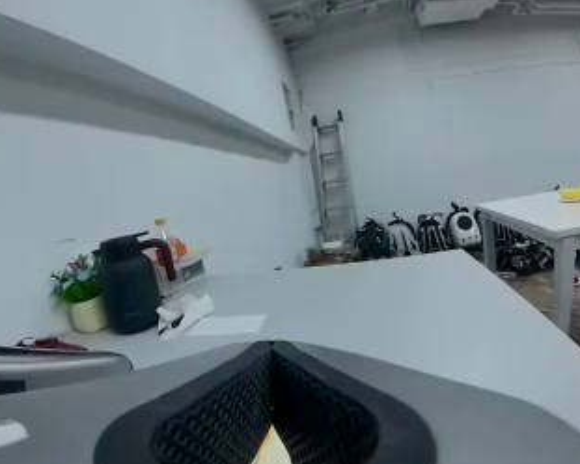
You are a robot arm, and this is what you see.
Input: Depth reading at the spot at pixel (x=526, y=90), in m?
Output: 2.52m
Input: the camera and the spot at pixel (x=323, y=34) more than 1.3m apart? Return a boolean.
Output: True
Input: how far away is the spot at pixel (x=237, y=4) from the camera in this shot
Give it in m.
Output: 1.59m
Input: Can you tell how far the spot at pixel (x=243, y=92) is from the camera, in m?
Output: 1.51m
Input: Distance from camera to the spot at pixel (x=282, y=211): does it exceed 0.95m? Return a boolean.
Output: True
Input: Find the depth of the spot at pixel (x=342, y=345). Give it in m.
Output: 0.42m
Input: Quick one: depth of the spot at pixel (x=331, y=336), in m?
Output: 0.46m
